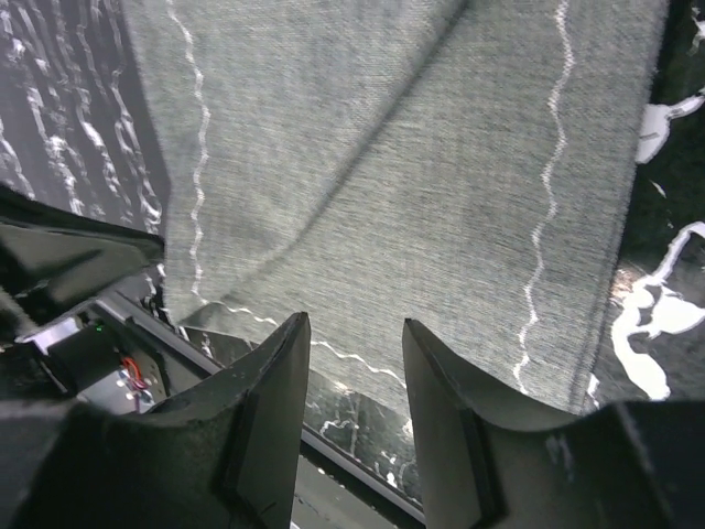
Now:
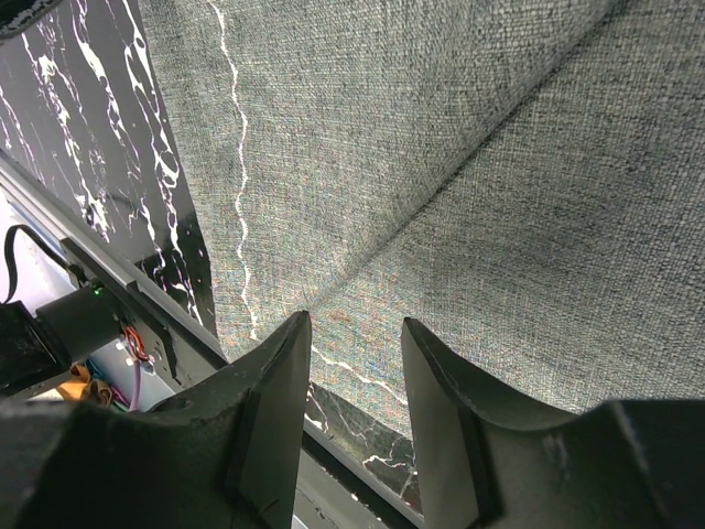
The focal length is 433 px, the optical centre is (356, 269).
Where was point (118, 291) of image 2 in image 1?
[117, 326]
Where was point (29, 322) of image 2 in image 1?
[41, 358]
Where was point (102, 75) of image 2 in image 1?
[102, 146]
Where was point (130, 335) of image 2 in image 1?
[129, 365]
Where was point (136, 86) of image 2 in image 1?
[127, 151]
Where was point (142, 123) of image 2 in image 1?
[133, 178]
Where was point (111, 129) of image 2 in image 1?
[110, 186]
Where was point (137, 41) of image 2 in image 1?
[126, 119]
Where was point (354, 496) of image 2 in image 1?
[320, 472]
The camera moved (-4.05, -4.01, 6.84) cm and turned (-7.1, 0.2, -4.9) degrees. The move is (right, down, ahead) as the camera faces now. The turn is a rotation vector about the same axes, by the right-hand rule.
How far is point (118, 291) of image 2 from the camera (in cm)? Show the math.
Match in image 1: (117, 326)
Lens distortion: small
Corrected for the turn = (117, 326) rotated by (7.1, -0.2, 4.9) degrees = (115, 252)
Disparity in y = 252 - 291 = -39 px
Pixels from centre = 252 - 269 = -17 px
Depth = (focal length × move down - pixels from centre × move ahead) / disparity = (433 × (-4.01) - (-17) × 6.84) / (-39) = (-1736.33 - (-116.28)) / (-39) = -1620.05 / (-39) = 41.5 cm
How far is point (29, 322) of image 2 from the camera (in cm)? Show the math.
Match in image 1: (41, 358)
Lens distortion: small
Corrected for the turn = (41, 358) rotated by (7.1, -0.2, 4.9) degrees = (39, 277)
Disparity in y = 277 - 322 = -45 px
Pixels from centre = 277 - 269 = 8 px
Depth = (focal length × move down - pixels from centre × move ahead) / disparity = (433 × (-4.01) - 8 × 6.84) / (-45) = (-1736.33 - 54.72) / (-45) = -1791.05 / (-45) = 39.8 cm
